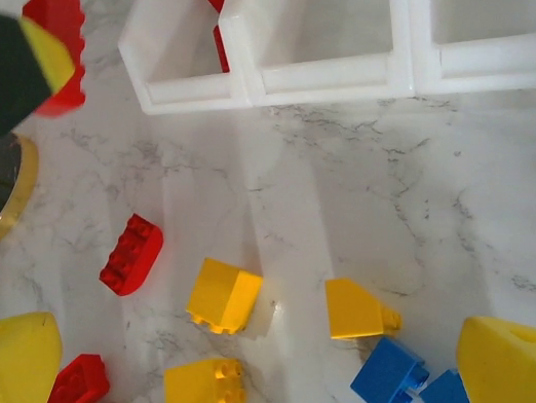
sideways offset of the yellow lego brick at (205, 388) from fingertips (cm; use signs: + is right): -3.3
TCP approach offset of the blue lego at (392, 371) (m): 0.072
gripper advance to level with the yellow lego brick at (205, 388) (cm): 10.0
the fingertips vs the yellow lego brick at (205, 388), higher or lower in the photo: higher
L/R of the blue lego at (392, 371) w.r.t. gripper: right
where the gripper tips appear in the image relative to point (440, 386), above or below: above
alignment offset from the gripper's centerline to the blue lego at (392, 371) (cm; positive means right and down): [6.6, 9.7]
